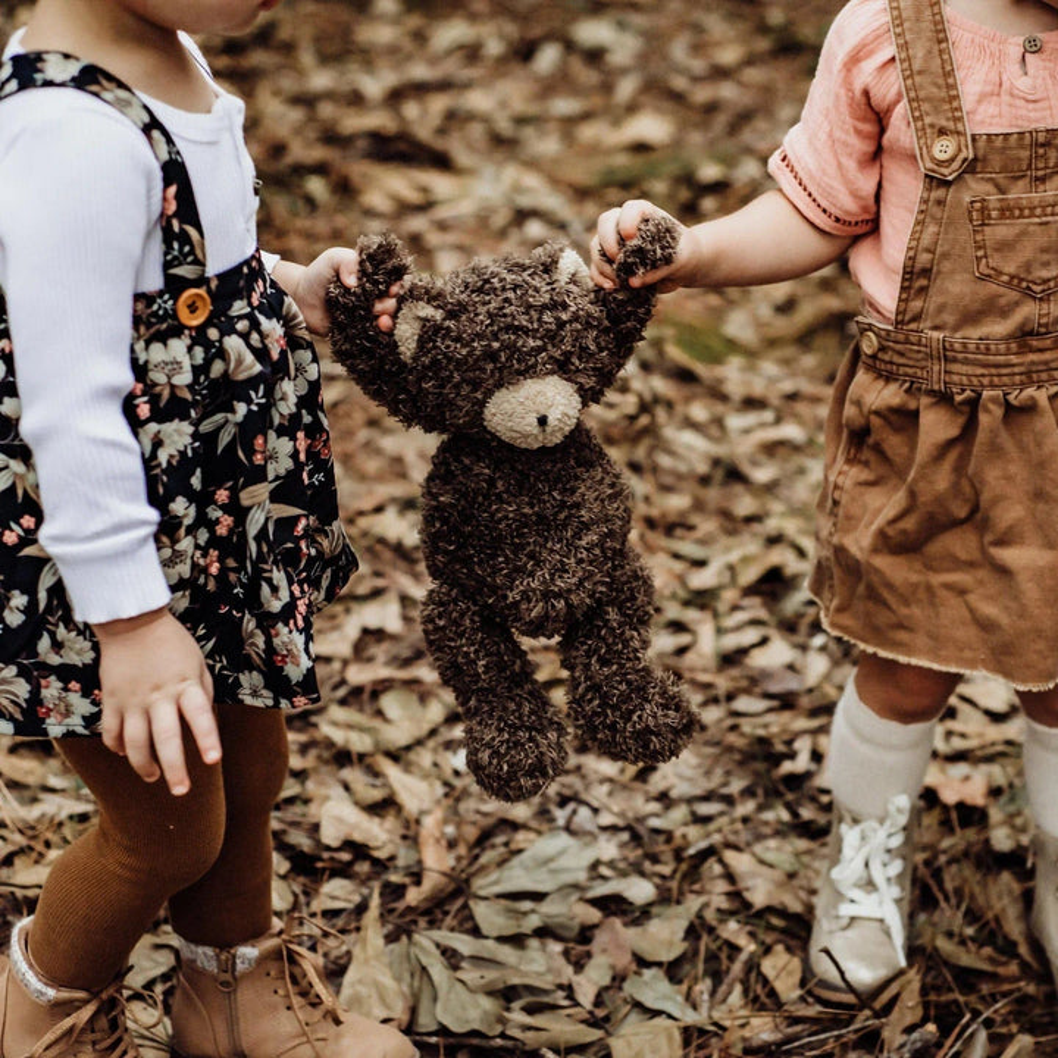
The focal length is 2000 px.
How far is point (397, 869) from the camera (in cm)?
141.5
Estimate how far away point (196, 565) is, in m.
1.041
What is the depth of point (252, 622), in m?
1.064
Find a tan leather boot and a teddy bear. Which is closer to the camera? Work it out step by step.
Tan leather boot: at (863, 904), depth ≈ 132.8 cm
Teddy bear: at (522, 495), depth ≈ 106.8 cm
Depths: 106.8 < 132.8
Answer: teddy bear
